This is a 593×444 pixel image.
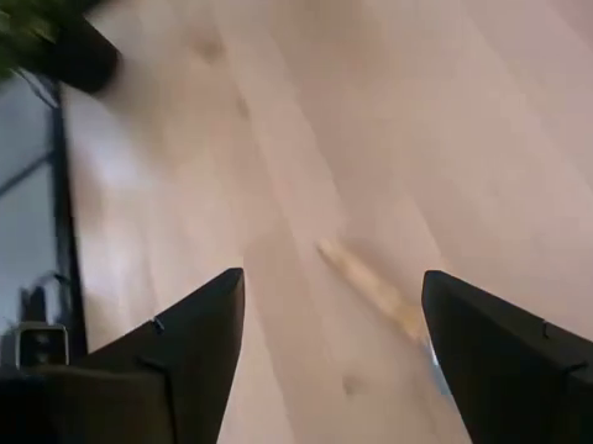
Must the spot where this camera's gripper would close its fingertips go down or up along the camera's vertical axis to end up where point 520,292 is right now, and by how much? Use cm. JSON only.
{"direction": "down", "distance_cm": 2.4}

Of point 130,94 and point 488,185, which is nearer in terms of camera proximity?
point 488,185

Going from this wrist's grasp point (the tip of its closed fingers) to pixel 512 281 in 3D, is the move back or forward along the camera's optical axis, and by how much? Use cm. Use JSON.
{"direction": "forward", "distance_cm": 12.7}

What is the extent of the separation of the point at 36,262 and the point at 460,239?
1.428ft

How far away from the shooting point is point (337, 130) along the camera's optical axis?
317 millimetres

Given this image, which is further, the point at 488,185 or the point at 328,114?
the point at 328,114

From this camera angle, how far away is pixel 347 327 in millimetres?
273

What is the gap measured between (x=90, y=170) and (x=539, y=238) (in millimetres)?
434

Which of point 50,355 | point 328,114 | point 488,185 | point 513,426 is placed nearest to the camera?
point 513,426

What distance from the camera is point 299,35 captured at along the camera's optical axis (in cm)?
36.0

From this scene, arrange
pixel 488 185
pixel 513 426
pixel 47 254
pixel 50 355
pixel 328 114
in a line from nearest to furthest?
pixel 513 426 < pixel 488 185 < pixel 328 114 < pixel 50 355 < pixel 47 254

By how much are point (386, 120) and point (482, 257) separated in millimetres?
122

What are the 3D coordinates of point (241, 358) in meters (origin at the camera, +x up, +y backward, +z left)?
(-0.103, -0.304, 0.042)

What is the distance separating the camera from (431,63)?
29.5 cm

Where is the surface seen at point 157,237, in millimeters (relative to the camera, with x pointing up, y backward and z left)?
(-14, -375, 130)

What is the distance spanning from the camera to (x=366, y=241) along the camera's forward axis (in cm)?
28.3

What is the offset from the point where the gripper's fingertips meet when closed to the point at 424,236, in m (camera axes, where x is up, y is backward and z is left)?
(0.009, -0.157, -0.074)

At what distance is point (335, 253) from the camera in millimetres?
291

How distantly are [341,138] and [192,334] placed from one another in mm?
264

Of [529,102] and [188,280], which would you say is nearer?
[529,102]

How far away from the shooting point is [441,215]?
0.264 metres

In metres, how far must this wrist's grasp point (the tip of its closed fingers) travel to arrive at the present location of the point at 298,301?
0.190

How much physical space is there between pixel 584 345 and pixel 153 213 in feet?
1.212

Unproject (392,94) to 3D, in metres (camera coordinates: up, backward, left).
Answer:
(0.097, -0.303, -0.073)

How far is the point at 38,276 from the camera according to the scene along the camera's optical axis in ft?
1.413

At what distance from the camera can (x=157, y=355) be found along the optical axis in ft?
0.204

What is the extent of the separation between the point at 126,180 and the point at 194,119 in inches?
3.87
